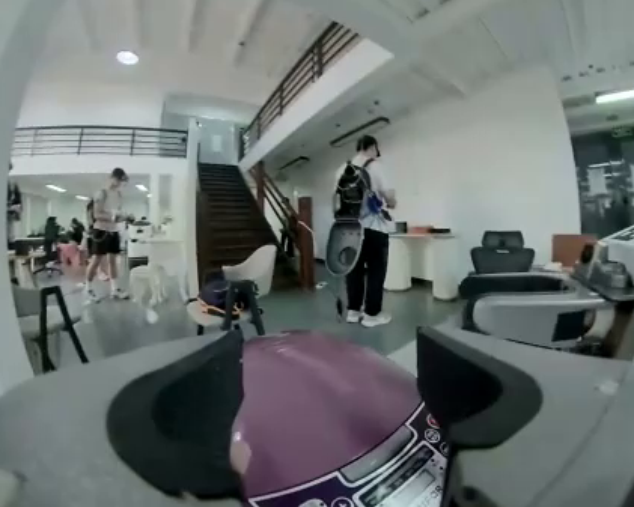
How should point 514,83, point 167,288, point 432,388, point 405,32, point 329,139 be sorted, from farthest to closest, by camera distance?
point 329,139 > point 167,288 > point 514,83 > point 405,32 > point 432,388

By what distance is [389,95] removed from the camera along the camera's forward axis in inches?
95.37

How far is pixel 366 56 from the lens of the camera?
1651 millimetres

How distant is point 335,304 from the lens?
2.629 metres

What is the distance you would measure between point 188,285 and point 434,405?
9.371ft

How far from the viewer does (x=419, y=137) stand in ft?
8.735

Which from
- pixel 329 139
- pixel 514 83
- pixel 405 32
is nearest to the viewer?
pixel 405 32

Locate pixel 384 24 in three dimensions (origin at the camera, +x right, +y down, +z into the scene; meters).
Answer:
(0.478, -1.615, 1.089)

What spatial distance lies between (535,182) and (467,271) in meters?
1.264

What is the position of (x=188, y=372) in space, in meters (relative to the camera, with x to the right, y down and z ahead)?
(-0.035, 0.034, 0.056)

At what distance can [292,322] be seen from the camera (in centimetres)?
221.2

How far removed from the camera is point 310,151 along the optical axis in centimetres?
426.9

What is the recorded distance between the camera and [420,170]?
108.23 inches

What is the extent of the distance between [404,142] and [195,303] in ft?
10.387

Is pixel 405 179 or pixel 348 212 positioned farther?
pixel 405 179

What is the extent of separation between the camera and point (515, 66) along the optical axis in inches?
55.87

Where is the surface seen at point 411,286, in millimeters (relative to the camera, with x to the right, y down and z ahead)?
(1301, 481, 3006)

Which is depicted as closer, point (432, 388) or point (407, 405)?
point (432, 388)

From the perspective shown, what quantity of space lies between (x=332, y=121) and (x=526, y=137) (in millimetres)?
2626

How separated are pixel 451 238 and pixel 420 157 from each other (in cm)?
122.6

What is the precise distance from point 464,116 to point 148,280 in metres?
4.310

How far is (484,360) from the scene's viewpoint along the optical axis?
2.13 inches

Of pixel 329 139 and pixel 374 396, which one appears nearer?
pixel 374 396
